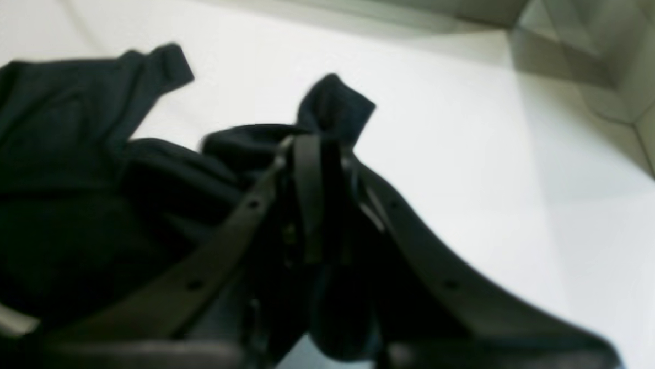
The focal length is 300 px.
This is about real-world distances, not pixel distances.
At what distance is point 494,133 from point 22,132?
501 millimetres

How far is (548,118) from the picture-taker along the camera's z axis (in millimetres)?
416

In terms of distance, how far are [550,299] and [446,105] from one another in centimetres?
25.5

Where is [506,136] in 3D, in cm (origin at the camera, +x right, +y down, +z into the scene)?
(23.0, -6.2, 38.6)

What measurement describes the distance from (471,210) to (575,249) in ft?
0.350

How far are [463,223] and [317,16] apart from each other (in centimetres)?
40.4

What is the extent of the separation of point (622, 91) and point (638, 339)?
14.64 inches

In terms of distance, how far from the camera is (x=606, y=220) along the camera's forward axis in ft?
1.067

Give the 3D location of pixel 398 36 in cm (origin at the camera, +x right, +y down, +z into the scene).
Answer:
(11.9, -24.6, 49.9)

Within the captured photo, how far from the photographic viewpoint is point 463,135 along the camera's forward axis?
1.240ft

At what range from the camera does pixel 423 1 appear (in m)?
0.531

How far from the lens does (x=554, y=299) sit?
27.0 centimetres

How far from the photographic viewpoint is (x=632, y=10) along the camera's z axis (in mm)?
440

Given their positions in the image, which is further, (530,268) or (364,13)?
(364,13)

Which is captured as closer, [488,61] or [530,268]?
[530,268]

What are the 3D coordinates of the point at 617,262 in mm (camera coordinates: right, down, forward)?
(287, 77, 297)

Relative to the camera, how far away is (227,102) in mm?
363

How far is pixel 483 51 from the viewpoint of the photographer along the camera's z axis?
49.9cm

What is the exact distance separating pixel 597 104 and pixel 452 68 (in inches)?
8.48

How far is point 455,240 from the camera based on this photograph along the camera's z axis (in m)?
0.293
